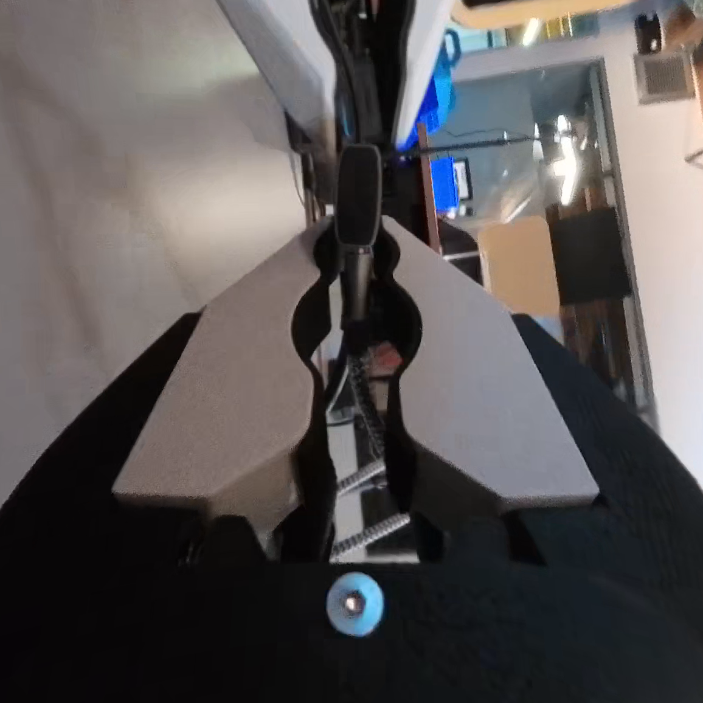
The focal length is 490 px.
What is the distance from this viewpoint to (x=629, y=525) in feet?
0.214

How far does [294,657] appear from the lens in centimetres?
5.3

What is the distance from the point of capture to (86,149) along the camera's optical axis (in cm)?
15.1

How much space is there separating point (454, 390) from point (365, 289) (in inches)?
1.69

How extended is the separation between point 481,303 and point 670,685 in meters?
0.062

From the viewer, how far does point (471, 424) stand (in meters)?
0.077

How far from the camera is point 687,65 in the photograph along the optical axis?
10.904 feet

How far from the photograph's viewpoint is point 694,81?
333.0cm

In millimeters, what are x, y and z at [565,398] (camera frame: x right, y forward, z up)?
(34, 80, -7)

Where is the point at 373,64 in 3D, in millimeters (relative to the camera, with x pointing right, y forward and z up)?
(5, 107, 69)

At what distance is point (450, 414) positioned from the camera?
0.078 metres

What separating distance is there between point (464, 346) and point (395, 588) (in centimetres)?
4.4

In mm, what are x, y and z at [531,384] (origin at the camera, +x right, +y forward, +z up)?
(30, 82, -5)

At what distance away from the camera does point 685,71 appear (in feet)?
10.935

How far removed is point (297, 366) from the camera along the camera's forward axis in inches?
3.38
